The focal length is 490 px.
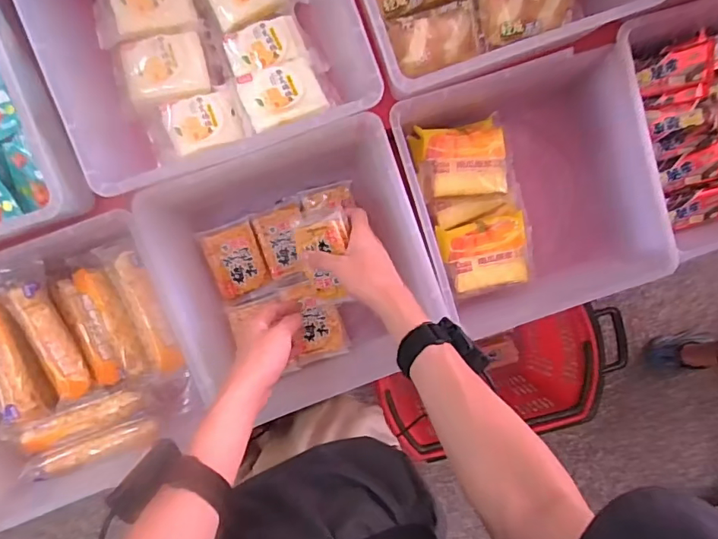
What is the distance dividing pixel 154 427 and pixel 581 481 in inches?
53.42

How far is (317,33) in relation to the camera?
607 mm

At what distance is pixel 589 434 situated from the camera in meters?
1.523

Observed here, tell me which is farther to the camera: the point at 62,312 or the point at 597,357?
the point at 597,357

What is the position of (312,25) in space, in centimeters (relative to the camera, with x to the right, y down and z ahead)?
(-5.5, -28.8, 60.7)

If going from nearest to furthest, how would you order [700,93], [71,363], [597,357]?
[71,363] < [700,93] < [597,357]

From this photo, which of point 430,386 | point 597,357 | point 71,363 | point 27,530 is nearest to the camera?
point 430,386

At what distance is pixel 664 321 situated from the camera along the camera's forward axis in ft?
4.944

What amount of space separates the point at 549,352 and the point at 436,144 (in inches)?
33.20

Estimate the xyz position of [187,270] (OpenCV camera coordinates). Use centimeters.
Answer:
(-21.4, 0.4, 61.7)

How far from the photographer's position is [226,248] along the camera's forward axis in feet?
2.205

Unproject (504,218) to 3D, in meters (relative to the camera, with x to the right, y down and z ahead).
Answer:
(0.195, -0.065, 0.662)

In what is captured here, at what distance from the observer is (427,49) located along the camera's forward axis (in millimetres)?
586

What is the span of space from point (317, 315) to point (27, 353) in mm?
365

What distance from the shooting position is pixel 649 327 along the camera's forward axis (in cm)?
150.4

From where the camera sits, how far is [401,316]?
501 mm

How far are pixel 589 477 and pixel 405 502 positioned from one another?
1.351m

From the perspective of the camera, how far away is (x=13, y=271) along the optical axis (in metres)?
0.600

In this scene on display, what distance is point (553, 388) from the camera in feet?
4.200

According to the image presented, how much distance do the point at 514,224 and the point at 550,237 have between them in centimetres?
9.4

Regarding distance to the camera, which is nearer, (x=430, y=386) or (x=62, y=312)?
(x=430, y=386)

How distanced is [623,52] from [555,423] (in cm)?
95.6

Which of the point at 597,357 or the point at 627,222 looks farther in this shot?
the point at 597,357
